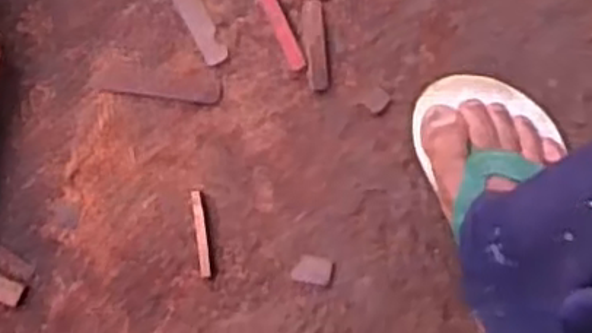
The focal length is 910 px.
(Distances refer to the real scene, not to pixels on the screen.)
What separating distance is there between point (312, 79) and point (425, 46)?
88mm

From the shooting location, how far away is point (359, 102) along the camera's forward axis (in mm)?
695

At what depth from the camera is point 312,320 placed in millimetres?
681

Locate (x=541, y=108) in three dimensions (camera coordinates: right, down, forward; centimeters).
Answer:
(18.2, -4.3, 70.1)

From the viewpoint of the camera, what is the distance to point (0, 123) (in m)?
0.663

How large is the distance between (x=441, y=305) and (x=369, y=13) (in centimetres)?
22.7

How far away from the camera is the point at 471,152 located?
67.0 centimetres

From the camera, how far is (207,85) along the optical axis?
689 millimetres

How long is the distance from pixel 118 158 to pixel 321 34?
179mm

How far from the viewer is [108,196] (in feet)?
2.227

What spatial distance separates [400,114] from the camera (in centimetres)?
69.8

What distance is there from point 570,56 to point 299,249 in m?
0.248

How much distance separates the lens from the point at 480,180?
2.163 ft

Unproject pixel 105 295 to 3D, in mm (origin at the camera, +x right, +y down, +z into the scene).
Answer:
(-145, 98, 683)

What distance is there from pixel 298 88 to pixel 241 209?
0.332 ft

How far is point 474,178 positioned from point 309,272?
0.450 feet

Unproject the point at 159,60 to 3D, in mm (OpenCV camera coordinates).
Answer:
(-103, -80, 686)

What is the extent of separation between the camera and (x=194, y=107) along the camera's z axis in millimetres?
688
